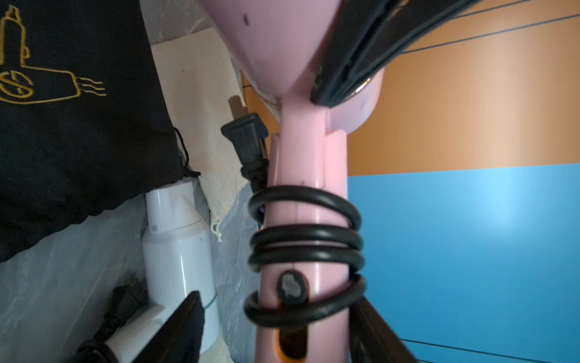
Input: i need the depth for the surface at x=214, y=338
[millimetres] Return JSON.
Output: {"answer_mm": 251}
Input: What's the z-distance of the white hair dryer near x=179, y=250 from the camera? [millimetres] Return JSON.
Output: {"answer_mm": 222}
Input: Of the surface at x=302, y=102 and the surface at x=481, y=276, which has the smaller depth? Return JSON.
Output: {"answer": "surface at x=302, y=102"}
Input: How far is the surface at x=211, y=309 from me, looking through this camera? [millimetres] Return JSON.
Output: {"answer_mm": 247}
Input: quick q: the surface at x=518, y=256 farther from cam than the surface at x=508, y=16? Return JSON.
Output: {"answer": true}
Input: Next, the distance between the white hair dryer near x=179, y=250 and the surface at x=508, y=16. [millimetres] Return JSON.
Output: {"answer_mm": 560}
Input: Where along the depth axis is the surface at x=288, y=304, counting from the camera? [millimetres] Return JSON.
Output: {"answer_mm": 70}
